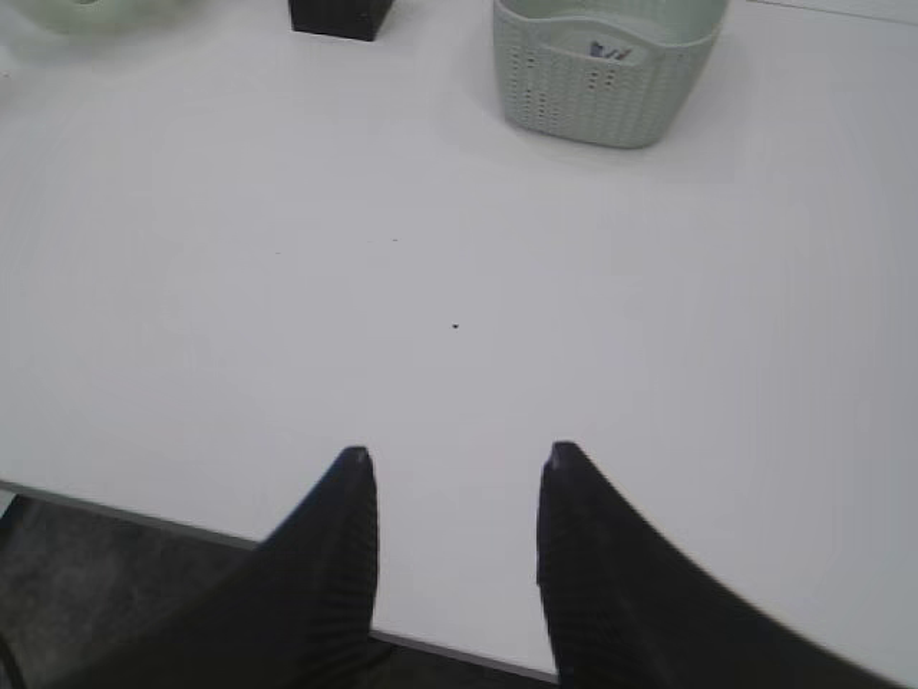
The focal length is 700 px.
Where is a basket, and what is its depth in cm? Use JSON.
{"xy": [604, 72], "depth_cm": 45.2}
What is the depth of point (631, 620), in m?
0.07
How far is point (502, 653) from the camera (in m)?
0.31
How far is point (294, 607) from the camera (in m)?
0.07
